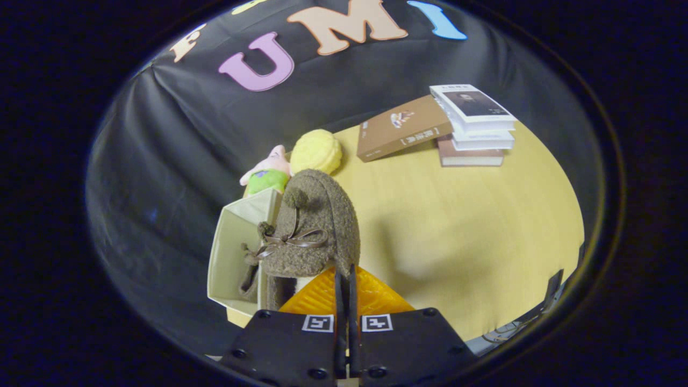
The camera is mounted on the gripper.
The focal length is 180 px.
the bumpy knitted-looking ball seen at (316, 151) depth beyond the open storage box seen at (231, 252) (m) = 0.10
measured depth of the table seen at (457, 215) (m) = 0.32
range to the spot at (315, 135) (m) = 0.48
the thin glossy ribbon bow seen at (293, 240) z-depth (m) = 0.14
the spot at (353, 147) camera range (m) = 0.54
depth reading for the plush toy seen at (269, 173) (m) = 0.50
